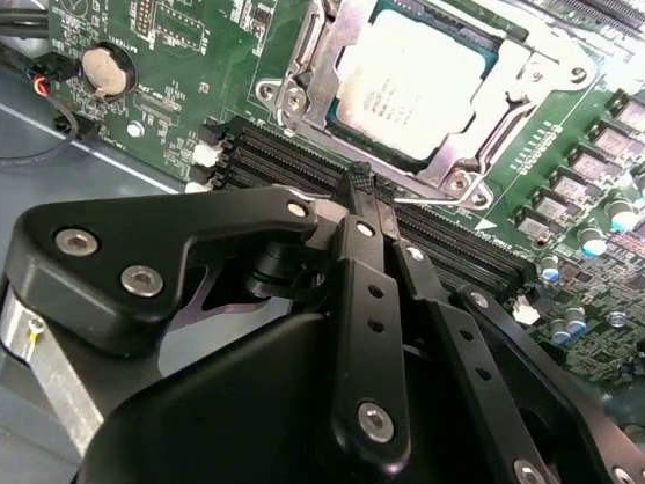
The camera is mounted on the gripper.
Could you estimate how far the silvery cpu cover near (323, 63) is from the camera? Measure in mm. Depth: 159 millimeters.
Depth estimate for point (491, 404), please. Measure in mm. 76 millimeters.
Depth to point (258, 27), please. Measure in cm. That's 16.4 centimeters.
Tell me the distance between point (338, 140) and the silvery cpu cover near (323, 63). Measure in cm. Straight line: 3.0 centimeters.
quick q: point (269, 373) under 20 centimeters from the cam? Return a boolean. true
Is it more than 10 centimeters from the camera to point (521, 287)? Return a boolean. true
